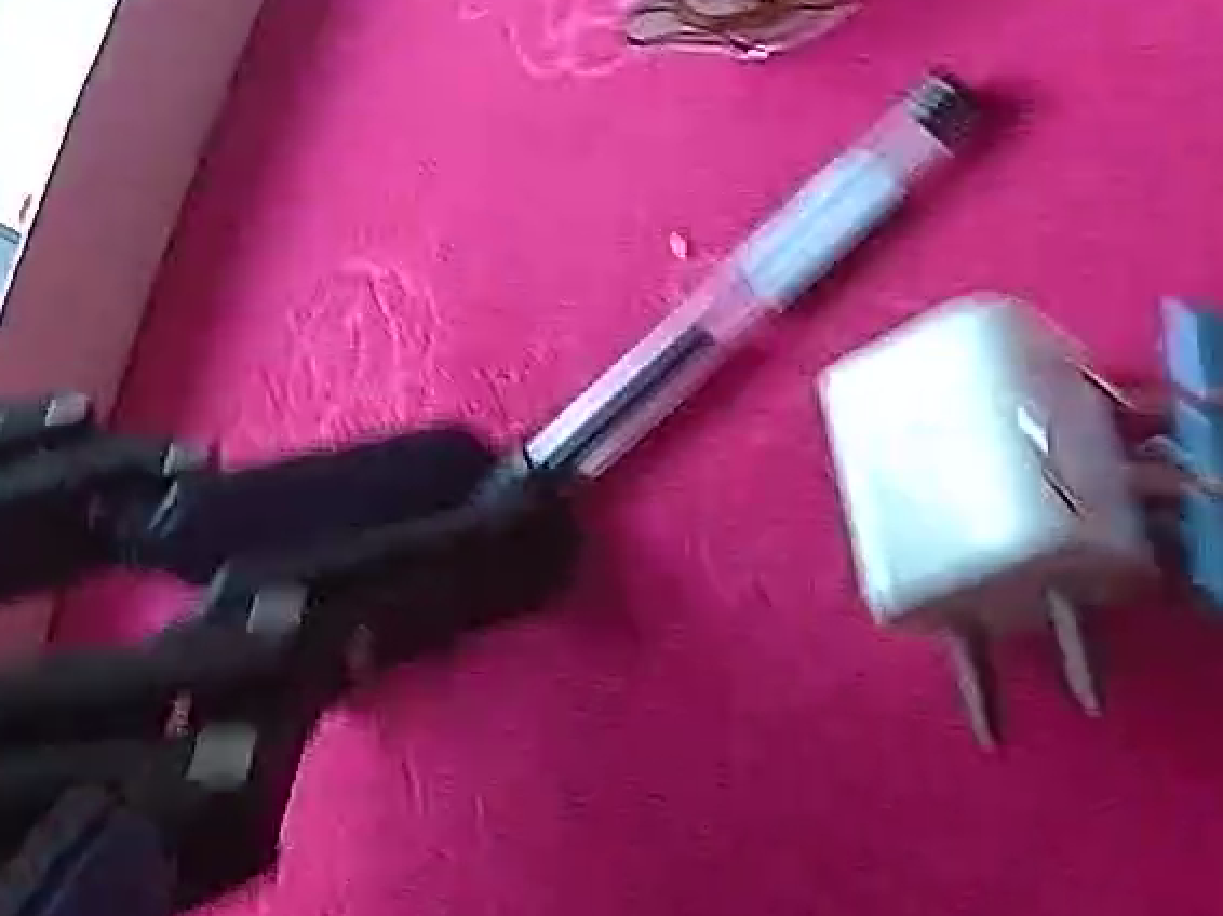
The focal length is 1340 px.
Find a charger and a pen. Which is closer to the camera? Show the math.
Charger: pixel (992, 482), depth ≈ 13.0 cm
Pen: pixel (753, 279), depth ≈ 19.0 cm
Compare the depths: 13.0 < 19.0
Closer: charger
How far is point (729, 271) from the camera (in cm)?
19.4
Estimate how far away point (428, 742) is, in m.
0.208
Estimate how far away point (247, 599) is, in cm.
16.9
